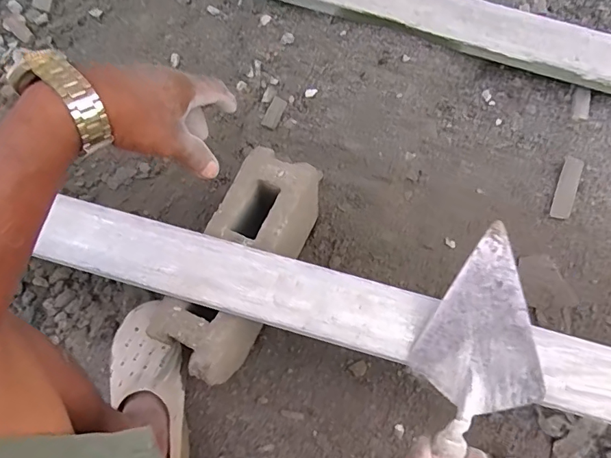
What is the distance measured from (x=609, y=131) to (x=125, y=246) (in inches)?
31.45

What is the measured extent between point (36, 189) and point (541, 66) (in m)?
0.795

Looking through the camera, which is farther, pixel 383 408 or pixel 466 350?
pixel 383 408

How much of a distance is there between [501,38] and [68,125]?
2.452 ft

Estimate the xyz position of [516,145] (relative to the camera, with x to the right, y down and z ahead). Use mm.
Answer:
(367, -146, 830)

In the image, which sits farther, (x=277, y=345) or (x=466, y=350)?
(x=277, y=345)

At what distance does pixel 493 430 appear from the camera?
691 mm

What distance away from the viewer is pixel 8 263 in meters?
0.291

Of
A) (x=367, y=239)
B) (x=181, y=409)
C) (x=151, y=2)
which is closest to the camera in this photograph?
(x=181, y=409)

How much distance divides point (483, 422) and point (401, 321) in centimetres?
28.8

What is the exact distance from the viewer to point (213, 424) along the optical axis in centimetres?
70.2

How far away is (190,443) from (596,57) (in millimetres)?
885

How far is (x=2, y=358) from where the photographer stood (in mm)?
327

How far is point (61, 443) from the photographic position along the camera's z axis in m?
0.349

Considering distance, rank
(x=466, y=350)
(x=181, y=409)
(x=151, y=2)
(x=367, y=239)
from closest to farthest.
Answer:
(x=466, y=350) < (x=181, y=409) < (x=367, y=239) < (x=151, y=2)

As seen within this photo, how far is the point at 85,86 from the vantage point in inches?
11.89

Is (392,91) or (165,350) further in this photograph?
(392,91)

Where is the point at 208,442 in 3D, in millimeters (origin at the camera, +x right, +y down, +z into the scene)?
(-141, 310, 694)

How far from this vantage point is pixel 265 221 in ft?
2.025

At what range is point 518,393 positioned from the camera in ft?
1.518

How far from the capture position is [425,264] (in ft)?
2.511

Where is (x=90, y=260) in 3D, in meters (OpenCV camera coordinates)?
(-0.250, 0.037, 0.554)

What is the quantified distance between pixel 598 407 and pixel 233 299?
0.408 metres
